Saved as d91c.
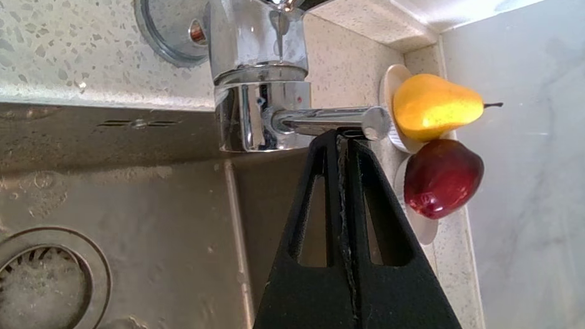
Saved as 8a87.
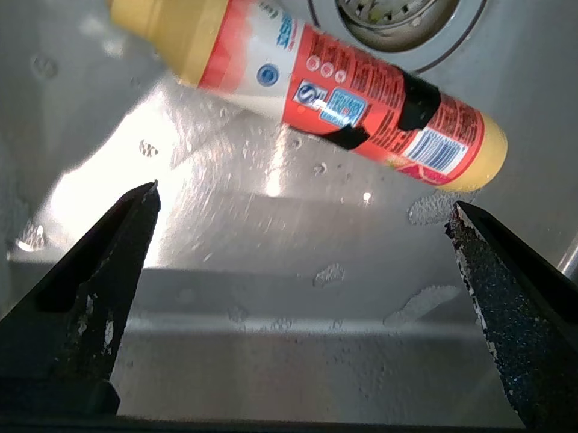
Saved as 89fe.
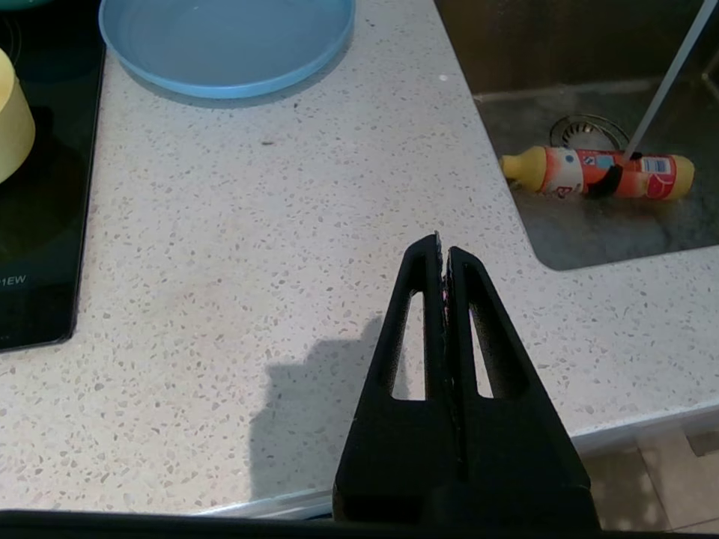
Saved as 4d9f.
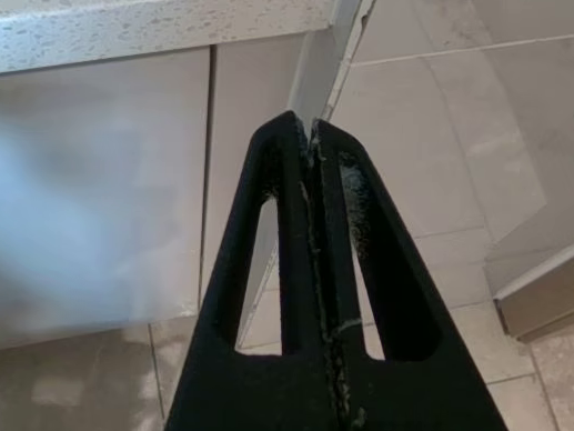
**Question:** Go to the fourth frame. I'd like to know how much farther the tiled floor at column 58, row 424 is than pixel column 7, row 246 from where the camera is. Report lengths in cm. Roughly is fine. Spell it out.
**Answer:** forty-four centimetres

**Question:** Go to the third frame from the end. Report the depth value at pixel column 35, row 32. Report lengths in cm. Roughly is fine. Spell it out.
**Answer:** twenty-one centimetres

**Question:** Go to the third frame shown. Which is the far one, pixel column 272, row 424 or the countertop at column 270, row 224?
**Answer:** the countertop at column 270, row 224

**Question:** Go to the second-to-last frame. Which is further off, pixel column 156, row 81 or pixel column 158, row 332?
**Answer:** pixel column 156, row 81

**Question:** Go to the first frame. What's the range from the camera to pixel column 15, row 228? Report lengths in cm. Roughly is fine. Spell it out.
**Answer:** thirty-six centimetres

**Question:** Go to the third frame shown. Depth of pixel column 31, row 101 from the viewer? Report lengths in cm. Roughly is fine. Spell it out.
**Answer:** thirty-six centimetres

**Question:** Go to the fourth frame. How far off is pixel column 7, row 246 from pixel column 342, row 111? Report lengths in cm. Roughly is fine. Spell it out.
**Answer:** thirty-four centimetres

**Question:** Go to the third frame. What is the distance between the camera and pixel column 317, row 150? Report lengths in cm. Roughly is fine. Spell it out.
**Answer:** thirty-five centimetres

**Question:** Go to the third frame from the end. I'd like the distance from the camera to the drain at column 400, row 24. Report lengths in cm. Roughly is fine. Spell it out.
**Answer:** twenty-seven centimetres

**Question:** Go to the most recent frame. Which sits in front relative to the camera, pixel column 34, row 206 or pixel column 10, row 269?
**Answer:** pixel column 34, row 206

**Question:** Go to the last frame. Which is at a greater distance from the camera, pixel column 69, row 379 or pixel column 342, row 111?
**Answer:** pixel column 69, row 379

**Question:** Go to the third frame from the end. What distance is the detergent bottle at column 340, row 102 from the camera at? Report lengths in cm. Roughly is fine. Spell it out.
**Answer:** twenty-one centimetres

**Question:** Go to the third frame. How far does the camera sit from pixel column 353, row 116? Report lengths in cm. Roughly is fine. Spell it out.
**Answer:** thirty-seven centimetres

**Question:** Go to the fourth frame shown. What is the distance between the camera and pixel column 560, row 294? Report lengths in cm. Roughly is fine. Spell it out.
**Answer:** ninety-nine centimetres

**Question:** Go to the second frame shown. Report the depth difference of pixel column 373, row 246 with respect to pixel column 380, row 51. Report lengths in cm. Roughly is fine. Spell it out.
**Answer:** six centimetres

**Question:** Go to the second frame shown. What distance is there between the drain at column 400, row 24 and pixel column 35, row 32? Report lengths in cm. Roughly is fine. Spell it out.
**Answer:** twenty-two centimetres

